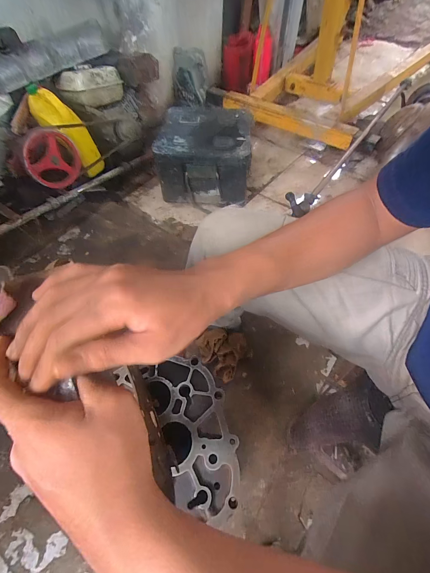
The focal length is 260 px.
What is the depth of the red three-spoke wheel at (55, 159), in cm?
90.8
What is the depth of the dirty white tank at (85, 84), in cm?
97.8
